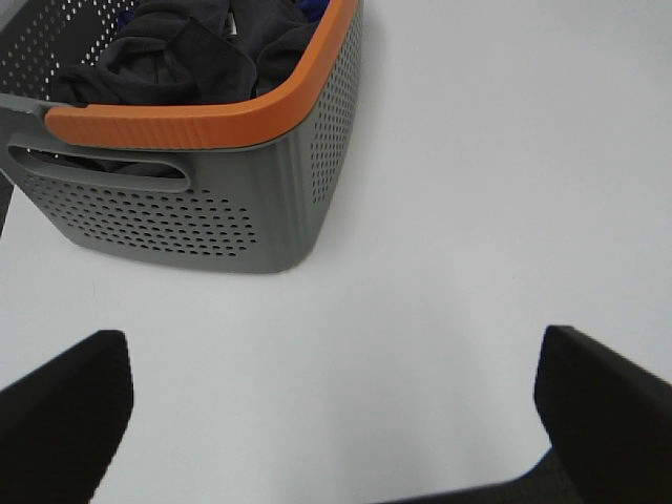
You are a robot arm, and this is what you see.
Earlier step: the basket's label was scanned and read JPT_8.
How far does the camera sit from pixel [665, 266]?

Close to 0.425 metres.

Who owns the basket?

The photo can't show who owns the basket.

How much more distant than pixel [101, 459] is the spot located at [184, 51]?

By about 0.358 metres.

How much farther from the viewer is pixel [457, 143] than pixel [152, 206]?

Pixel [457, 143] sits 0.157 metres further back.

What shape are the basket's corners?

rounded

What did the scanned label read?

JPT_8

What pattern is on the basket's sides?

rows of small holes

